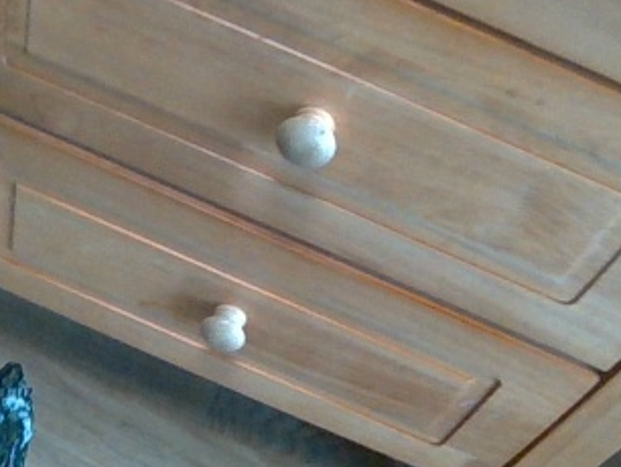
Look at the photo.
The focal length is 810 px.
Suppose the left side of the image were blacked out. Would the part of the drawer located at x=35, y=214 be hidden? yes
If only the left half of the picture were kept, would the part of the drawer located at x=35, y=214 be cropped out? no
